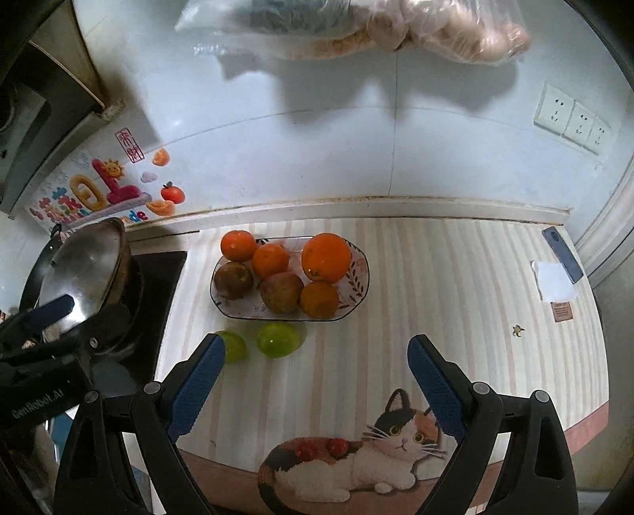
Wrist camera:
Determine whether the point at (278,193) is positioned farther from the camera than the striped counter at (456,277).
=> yes
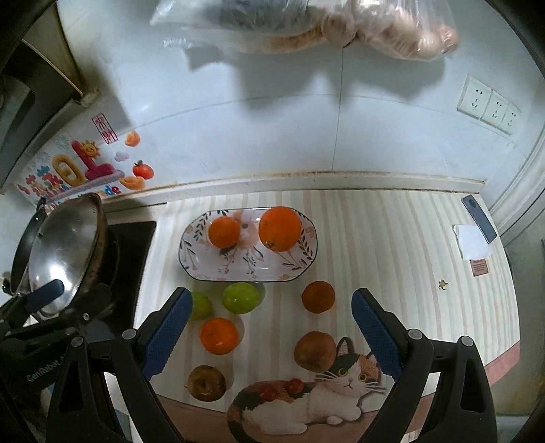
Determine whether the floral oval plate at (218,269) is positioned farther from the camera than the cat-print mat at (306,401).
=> yes
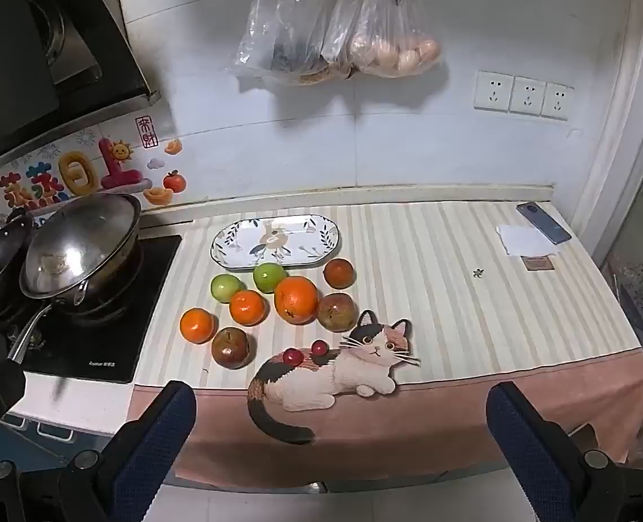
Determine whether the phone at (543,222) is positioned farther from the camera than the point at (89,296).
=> yes
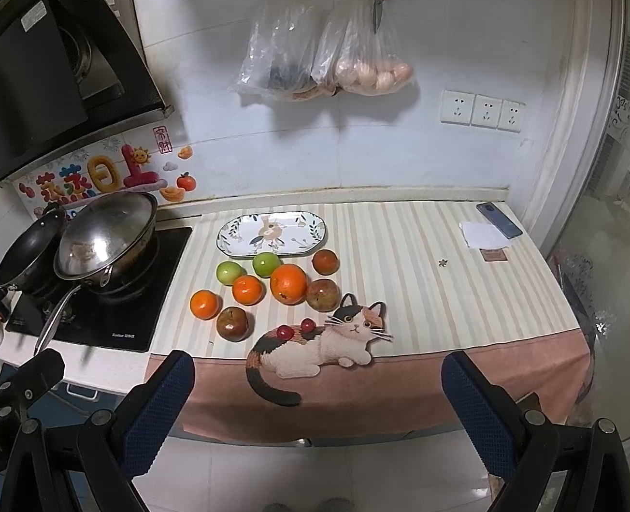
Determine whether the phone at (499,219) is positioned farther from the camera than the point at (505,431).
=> yes
